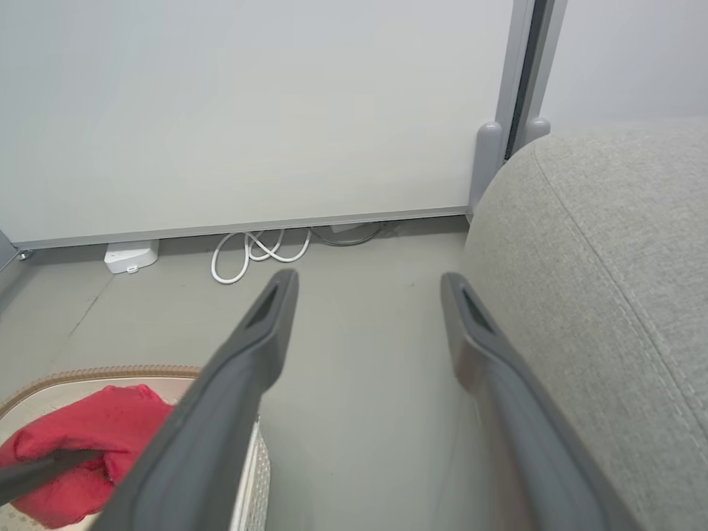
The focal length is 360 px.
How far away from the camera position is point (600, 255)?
0.21 meters

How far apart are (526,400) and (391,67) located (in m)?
0.55

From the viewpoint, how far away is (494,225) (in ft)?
1.05

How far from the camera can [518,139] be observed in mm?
598

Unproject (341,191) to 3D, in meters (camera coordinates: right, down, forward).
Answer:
(-0.023, -0.137, 0.664)

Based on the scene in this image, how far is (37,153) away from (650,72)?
3.273ft

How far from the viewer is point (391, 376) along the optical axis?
53.7cm

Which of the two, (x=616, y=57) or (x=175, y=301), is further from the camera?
(x=175, y=301)

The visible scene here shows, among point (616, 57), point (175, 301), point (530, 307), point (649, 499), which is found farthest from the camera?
point (175, 301)

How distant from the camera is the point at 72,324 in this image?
26.31 inches

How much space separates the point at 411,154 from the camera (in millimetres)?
615

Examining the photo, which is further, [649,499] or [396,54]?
[396,54]

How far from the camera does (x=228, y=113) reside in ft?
1.84

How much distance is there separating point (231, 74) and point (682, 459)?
0.61 m

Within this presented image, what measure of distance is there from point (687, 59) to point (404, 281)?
571 millimetres

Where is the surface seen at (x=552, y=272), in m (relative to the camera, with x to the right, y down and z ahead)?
(0.131, 0.005, 0.230)

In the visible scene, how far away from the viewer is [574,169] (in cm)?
26.7

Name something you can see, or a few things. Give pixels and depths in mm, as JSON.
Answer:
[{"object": "pale wall panel", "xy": [198, 110], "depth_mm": 559}]
